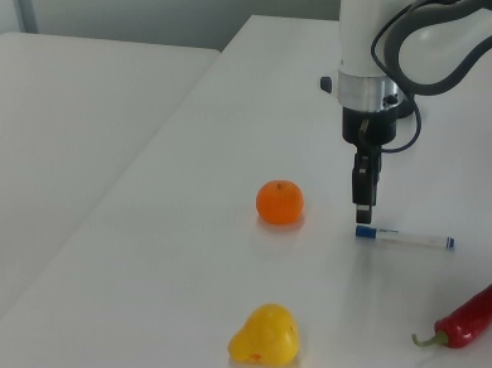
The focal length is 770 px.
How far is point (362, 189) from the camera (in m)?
1.06
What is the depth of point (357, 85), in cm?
100.9
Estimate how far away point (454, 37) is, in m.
0.86
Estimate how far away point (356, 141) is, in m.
1.05
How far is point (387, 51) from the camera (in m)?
0.91
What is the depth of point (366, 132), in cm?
104.2
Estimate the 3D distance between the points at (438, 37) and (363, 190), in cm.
26.0
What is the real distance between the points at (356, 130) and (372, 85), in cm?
7.2
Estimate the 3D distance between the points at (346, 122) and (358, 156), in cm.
5.0
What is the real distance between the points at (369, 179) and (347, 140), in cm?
6.5
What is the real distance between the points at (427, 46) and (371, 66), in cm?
13.1
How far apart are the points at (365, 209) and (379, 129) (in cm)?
12.3
